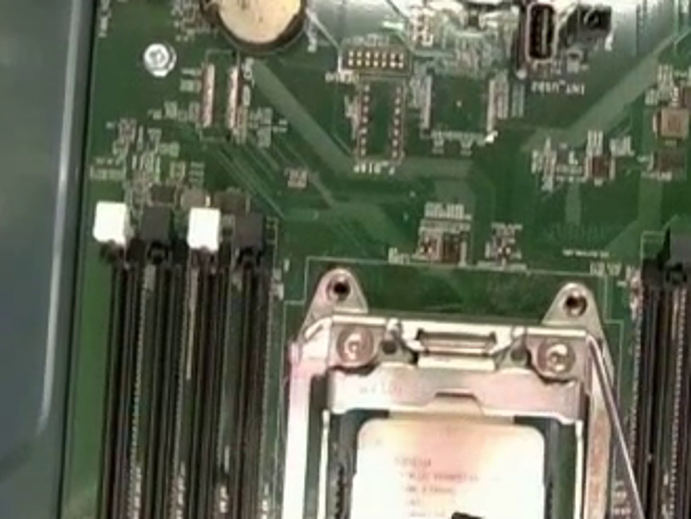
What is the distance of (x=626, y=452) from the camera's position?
18.3 centimetres

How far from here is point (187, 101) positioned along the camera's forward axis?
0.656ft

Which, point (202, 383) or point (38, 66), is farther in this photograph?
point (202, 383)

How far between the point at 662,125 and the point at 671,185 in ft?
0.048

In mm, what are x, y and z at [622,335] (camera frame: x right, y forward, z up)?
(66, 195, -18)

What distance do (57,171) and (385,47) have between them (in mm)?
81

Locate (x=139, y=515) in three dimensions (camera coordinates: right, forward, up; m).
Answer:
(-0.048, 0.199, -0.060)

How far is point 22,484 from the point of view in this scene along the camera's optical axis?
0.186 meters

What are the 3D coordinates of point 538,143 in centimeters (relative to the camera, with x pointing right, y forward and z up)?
(4.6, 19.6, 2.8)

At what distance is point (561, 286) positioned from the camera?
0.645ft

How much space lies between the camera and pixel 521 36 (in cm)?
18.8

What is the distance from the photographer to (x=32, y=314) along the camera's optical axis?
7.30 inches

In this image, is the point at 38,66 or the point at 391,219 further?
the point at 391,219

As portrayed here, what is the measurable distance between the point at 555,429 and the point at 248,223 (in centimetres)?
8.6

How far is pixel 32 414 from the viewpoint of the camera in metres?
0.190

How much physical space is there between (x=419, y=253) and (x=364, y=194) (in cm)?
1.9

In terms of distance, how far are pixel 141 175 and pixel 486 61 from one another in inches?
3.42

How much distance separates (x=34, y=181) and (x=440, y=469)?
0.360 feet

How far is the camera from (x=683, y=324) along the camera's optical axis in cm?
19.2

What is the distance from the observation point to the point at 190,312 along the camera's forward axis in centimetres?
19.7
